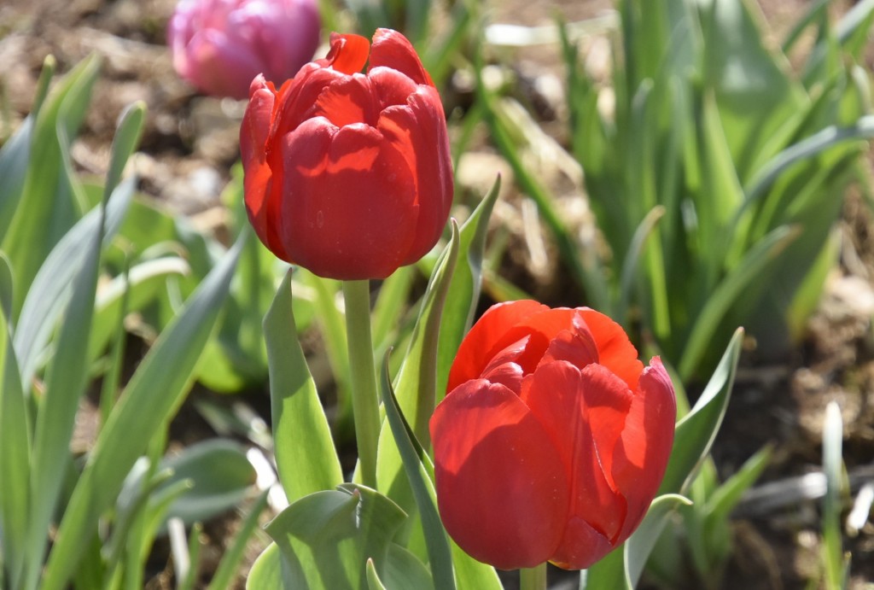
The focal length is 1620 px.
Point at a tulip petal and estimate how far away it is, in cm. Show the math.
Pixel: (645, 442)
Edges: (624, 539), (659, 359)
Span in the image = sqrt((659 - 624)**2 + (539 - 359)**2) = 183 px
Real span ~ 4.2 cm
Distance = focal length * real span / span in the image = 1620 * 4.2 / 183 = 37.2 cm
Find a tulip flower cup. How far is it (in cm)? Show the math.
Pixel: (548, 437)
Edges: (521, 565), (577, 308)
Span in the image = sqrt((577 - 521)**2 + (565 - 308)**2) = 263 px
Real span ~ 6.0 cm
Distance = focal length * real span / span in the image = 1620 * 6.0 / 263 = 37.0 cm
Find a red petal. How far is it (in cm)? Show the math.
Pixel: (497, 477)
Edges: (465, 382), (528, 566)
Span in the image = sqrt((528 - 465)**2 + (566 - 382)**2) = 194 px
Real span ~ 4.4 cm
Distance = focal length * real span / span in the image = 1620 * 4.4 / 194 = 36.7 cm
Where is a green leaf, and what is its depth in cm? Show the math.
Pixel: (295, 406)
Edges: (285, 275), (311, 492)
Span in the image = sqrt((311 - 285)**2 + (492 - 275)**2) = 219 px
Real span ~ 6.1 cm
Distance = focal length * real span / span in the image = 1620 * 6.1 / 219 = 45.1 cm
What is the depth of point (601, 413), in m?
0.371
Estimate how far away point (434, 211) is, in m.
0.404
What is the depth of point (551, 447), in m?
0.370
